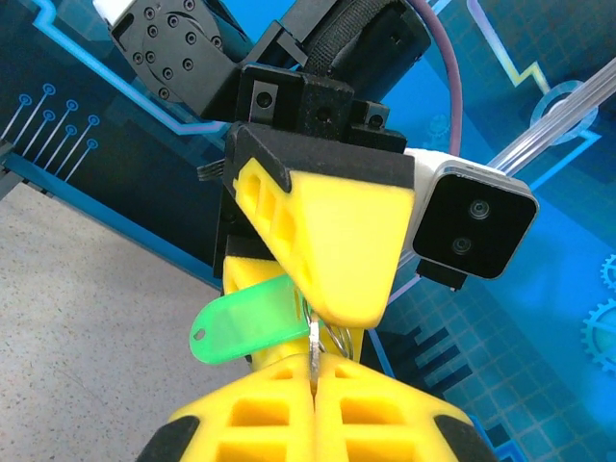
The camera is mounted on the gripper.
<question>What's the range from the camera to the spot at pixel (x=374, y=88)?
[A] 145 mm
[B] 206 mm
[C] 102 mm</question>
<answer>B</answer>
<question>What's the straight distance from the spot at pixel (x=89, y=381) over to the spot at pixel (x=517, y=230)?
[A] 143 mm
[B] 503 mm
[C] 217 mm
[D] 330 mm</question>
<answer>B</answer>
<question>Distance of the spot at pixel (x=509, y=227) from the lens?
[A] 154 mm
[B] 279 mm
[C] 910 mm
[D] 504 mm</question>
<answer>A</answer>
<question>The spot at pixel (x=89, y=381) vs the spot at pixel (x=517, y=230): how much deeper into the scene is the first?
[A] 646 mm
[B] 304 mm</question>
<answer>B</answer>
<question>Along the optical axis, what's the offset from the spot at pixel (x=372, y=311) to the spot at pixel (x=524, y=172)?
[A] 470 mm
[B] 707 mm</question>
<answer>B</answer>
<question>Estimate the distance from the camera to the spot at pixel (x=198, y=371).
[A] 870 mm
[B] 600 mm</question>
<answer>B</answer>
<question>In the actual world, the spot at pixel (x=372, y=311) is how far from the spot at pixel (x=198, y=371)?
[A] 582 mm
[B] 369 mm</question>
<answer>A</answer>
